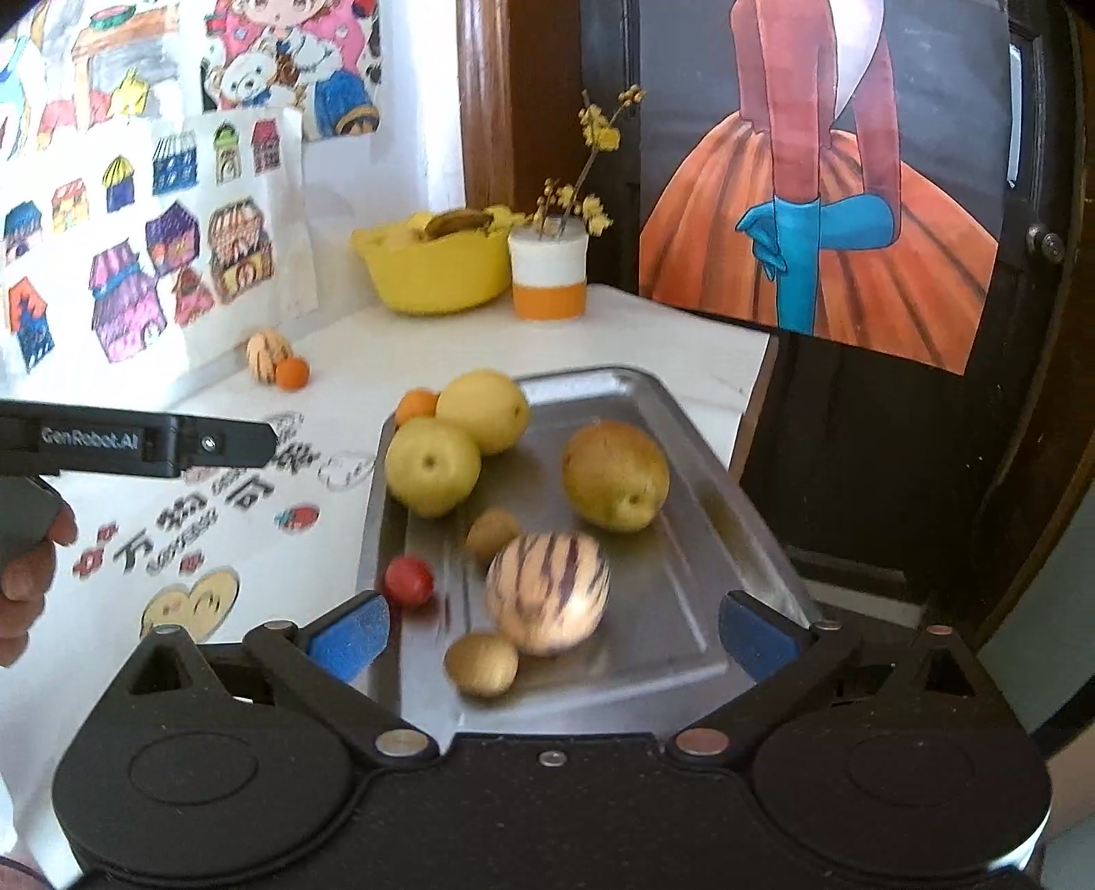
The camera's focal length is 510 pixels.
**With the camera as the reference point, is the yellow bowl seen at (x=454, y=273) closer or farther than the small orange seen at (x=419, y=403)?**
farther

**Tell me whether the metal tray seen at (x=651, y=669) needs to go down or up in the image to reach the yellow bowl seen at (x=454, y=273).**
up

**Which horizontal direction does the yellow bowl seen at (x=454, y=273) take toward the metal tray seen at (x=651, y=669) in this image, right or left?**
right

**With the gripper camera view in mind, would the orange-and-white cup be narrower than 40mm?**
Nope

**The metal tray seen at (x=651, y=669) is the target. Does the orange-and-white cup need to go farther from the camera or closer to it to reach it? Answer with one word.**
closer

